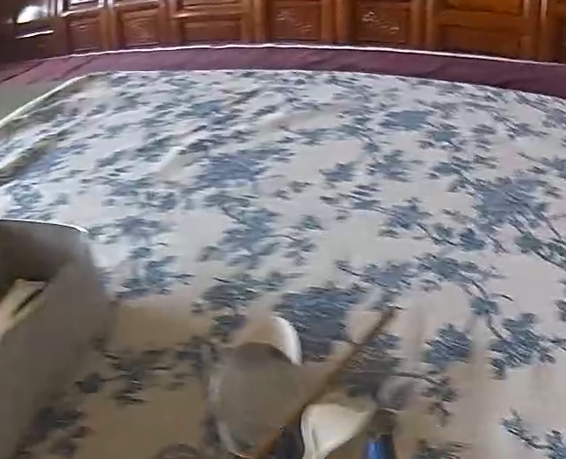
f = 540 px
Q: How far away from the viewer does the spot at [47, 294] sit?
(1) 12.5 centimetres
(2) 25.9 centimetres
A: 2
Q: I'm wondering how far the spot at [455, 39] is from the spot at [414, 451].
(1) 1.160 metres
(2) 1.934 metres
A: 1
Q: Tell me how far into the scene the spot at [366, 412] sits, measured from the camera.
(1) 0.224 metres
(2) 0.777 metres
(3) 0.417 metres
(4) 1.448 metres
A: 1
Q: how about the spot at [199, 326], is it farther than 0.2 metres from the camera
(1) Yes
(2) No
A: 1
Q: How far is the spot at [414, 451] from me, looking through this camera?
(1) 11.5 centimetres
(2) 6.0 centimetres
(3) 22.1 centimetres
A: 3
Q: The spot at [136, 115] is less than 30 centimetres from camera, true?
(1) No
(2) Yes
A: 1
